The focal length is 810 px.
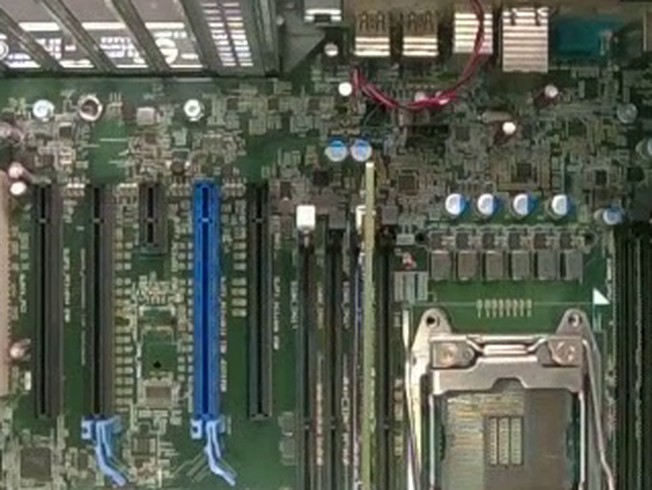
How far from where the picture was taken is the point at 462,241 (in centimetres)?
31.6

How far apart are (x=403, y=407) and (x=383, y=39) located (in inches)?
5.50

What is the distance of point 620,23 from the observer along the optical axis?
0.311 metres

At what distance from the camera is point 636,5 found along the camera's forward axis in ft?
0.971

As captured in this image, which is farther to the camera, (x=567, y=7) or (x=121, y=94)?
(x=121, y=94)

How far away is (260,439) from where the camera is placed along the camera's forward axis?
309 millimetres

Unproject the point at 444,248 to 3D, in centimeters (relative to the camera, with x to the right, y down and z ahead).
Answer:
(4.6, 0.2, 31.6)

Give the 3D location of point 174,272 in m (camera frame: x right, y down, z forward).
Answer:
(-0.059, 0.011, 0.313)

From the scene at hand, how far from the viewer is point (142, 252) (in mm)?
313

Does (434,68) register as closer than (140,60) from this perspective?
No

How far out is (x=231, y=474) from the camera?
0.307m

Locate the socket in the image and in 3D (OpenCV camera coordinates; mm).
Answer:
(505, 429), at (70, 72, 310)

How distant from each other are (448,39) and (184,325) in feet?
0.487

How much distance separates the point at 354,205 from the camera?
315mm

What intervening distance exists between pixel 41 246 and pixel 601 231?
0.217m

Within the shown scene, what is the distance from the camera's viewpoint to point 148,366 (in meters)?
0.310

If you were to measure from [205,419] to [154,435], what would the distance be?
2.5 cm

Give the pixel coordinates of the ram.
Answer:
[370,370]
